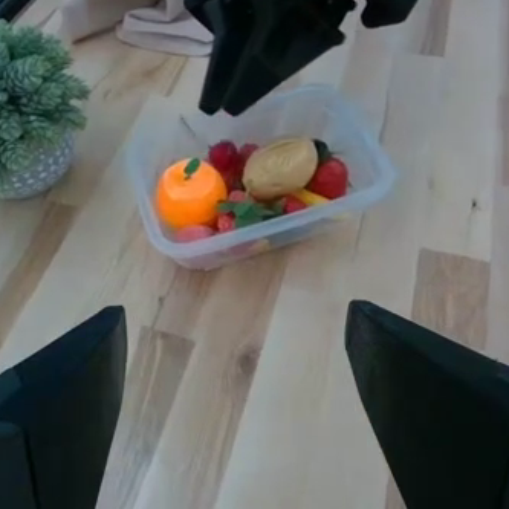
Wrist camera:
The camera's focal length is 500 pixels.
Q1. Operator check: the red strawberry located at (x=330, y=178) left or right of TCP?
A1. right

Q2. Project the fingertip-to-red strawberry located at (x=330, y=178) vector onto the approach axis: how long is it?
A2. 26.8cm

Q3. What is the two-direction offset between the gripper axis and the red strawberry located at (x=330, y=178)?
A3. right: 9.6cm / down: 2.8cm

